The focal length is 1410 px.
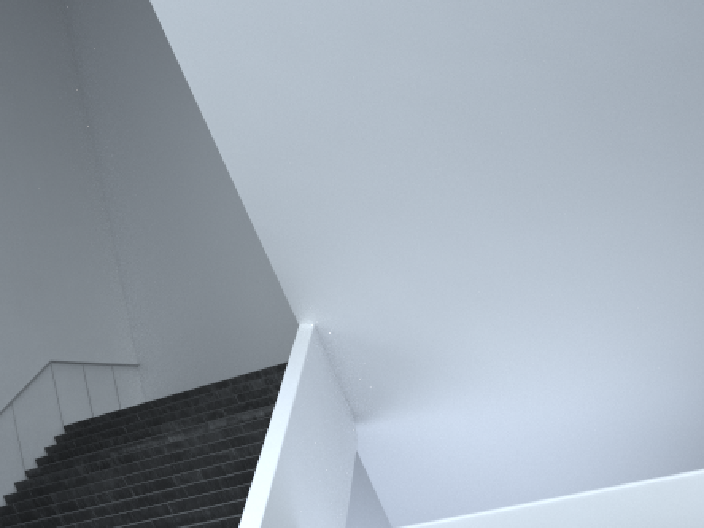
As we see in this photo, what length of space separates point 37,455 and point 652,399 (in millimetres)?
10177

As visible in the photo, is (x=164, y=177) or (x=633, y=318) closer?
(x=633, y=318)

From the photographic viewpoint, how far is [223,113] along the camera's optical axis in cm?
1531

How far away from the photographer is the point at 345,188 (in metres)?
15.6

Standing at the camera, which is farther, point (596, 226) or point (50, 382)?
point (50, 382)

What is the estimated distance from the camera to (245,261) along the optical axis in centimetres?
2522

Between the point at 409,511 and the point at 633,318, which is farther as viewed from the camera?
the point at 409,511

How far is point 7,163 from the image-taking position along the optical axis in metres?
23.7

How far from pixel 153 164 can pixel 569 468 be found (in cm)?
1109

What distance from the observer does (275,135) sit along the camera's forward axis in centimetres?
1531

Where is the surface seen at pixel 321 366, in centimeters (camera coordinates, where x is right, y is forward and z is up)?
(-39, 1792, -131)

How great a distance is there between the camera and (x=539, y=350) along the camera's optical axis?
16.9m

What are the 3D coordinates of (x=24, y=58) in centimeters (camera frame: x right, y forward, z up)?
(-589, 2539, 370)

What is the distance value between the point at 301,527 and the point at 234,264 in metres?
11.5

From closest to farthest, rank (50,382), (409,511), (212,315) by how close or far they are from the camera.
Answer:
(409,511) < (50,382) < (212,315)

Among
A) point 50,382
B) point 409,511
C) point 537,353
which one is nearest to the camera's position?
point 537,353

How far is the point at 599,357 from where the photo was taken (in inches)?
651

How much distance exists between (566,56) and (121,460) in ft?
33.0

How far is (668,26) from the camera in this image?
40.3ft

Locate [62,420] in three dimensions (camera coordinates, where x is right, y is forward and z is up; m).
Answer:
(-4.82, 23.24, -2.61)

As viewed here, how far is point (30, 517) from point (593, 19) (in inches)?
444

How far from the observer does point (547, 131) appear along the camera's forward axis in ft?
45.3

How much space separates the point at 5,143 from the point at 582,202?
12.6m
